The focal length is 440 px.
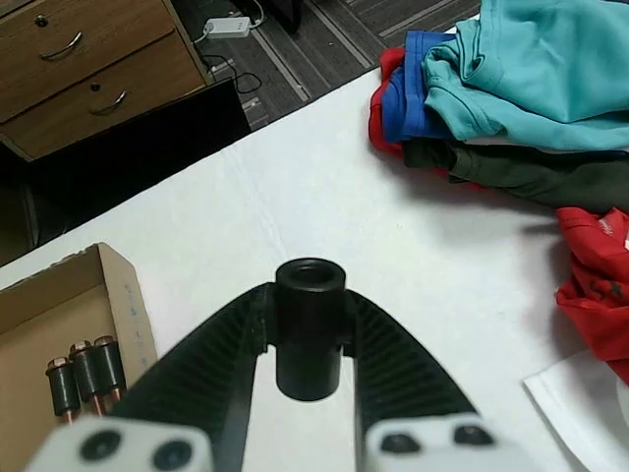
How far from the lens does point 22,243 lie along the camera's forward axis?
4.522 ft

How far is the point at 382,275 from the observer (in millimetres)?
365

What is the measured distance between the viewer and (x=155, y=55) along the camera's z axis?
111.0 cm

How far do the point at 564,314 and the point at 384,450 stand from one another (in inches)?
11.89

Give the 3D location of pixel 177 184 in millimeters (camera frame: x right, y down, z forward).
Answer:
(-148, -53, 452)

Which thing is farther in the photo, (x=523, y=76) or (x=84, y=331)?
(x=84, y=331)

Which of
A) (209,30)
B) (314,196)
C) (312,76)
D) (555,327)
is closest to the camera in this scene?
(555,327)

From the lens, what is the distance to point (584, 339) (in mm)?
293

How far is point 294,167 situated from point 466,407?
0.365 m

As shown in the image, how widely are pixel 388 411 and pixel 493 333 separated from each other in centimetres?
27.0

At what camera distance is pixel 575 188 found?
33.3cm

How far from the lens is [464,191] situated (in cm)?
38.6

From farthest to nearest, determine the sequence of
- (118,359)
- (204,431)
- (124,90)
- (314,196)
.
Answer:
(124,90) → (314,196) → (118,359) → (204,431)

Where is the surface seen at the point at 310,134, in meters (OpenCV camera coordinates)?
(-0.013, -0.103, 0.449)

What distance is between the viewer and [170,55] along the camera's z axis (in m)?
1.129

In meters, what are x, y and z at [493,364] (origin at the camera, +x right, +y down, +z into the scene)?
(0.122, 0.092, 0.318)

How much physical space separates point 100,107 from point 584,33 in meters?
1.126

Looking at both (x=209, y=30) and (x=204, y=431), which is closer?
(x=204, y=431)

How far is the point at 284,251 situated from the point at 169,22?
0.910 m

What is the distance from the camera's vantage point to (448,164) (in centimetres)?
35.0

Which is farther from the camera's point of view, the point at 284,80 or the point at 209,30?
the point at 209,30

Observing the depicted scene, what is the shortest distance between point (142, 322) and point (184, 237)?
8.8cm

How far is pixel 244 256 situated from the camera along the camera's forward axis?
0.399 m
